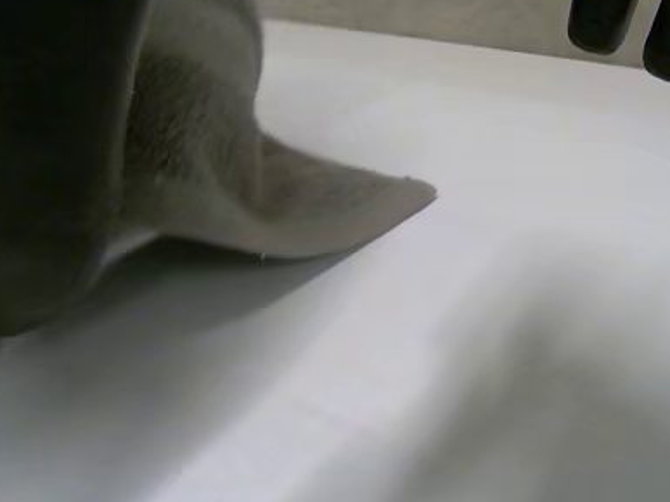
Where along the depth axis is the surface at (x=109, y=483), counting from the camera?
9.1 in
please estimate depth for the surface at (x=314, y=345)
10.9 in
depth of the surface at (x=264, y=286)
12.3 in
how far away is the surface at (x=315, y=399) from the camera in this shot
10.0 in
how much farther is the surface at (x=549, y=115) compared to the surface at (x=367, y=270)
6.7 in
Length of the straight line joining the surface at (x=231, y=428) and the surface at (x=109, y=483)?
1.6 in
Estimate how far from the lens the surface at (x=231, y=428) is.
9.7 in
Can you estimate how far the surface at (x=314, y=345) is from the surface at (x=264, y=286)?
1.9 in
